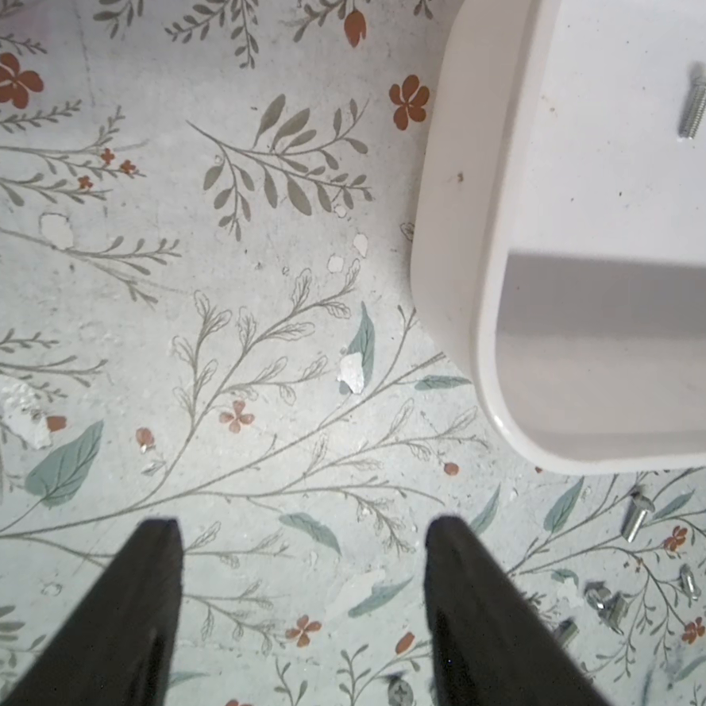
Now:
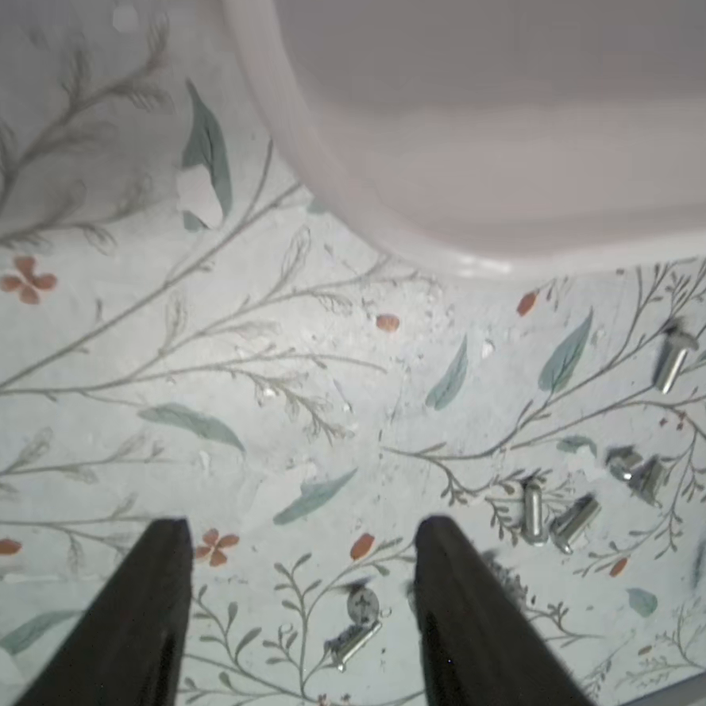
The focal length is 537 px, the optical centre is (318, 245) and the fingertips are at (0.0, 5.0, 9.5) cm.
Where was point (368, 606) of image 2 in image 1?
[405, 694]
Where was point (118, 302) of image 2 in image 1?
[287, 437]
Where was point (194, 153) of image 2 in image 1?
[355, 345]
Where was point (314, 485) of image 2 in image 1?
[381, 587]
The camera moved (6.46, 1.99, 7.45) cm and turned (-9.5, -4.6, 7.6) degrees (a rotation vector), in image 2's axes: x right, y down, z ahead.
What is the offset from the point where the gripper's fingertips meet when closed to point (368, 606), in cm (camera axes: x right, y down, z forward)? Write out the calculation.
In image 1: (405, 694)
Lens distortion: small
Without the rotation = (405, 694) rotated by (9.5, 4.6, -7.6) degrees = (486, 551)
Parallax in x = 486 - 368 = 118 px
Pixels from centre = 486 - 318 = 168 px
Depth = (focal length * move right - pixels from centre * move ahead) / parallax = (537 * 6.46 - 168 * 7.45) / 118 = (3469.02 - 1251.6) / 118 = 2217.42 / 118 = 18.8 cm
Right of the camera: about 1.8 cm
Down from the camera: about 11.8 cm
Offset = (right, down, depth) - fingertips = (1.8, 11.8, 18.8) - (0.0, 5.0, 9.5) = (1.8, 6.8, 9.3) cm
Between the fingers? no
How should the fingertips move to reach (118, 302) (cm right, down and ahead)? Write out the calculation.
In image 1: (287, 437)
Lens distortion: small
Without the rotation = (287, 437) rotated by (9.5, 4.6, -7.6) degrees = (349, 341)
Parallax in x = 349 - 118 = 231 px
Pixels from centre = 349 - 318 = 31 px
Depth = (focal length * move right - pixels from centre * move ahead) / parallax = (537 * 6.46 - 31 * 7.45) / 231 = (3469.02 - 230.95) / 231 = 3238.07 / 231 = 14.0 cm
Right of the camera = (x - centre x) * depth / focal length = (118 - 318) * 14.0 / 537 = -5.2 cm
Down from the camera = (y - centre y) * depth / focal length = (302 - 245) * 14.0 / 537 = 1.5 cm
Offset = (right, down, depth) - fingertips = (-5.2, 1.5, 14.0) - (0.0, 5.0, 9.5) = (-5.2, -3.5, 4.5) cm
Between the fingers? no
